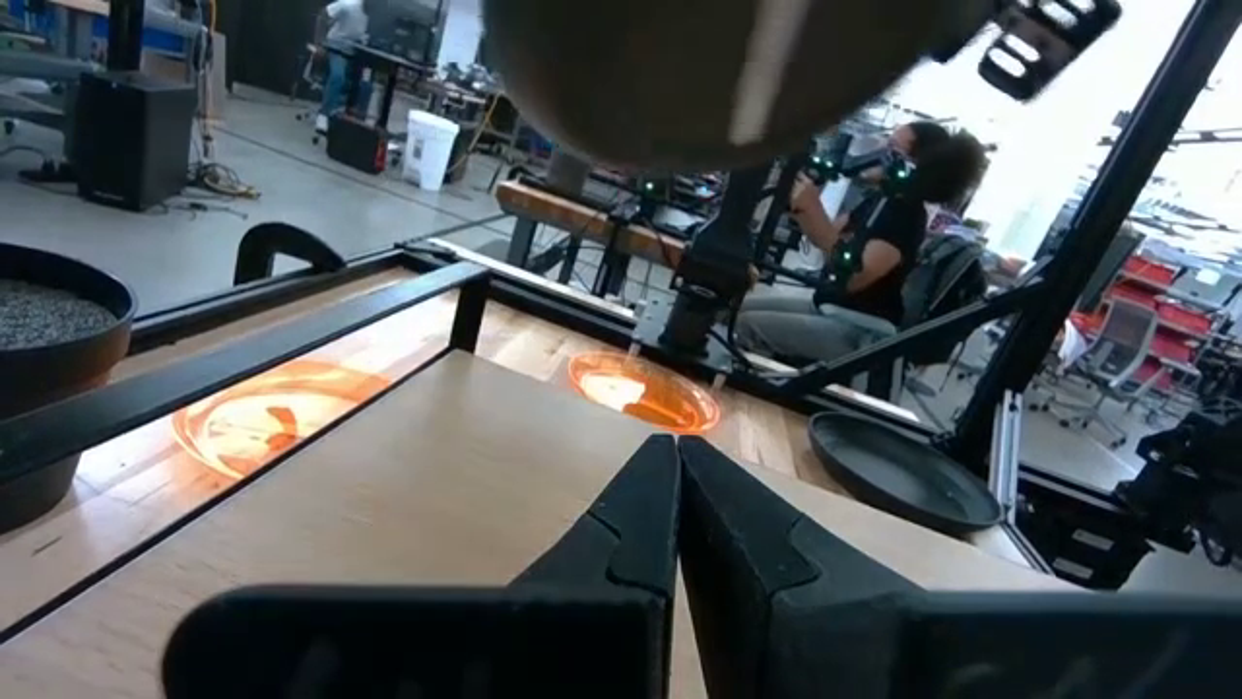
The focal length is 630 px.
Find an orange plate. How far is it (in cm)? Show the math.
Location: (618, 381)
Endpoints: (569, 362), (719, 420)
Span in the image = √((719 - 569)² + (420 - 362)²) = 161 px
Physical span ≈ 16.4 cm
Distance = focal length × physical span / span in the image = 630 × 16.4 / 161 = 64.2 cm
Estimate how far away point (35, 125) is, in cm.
275.8
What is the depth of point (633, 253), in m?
1.60
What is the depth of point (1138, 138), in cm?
65.0
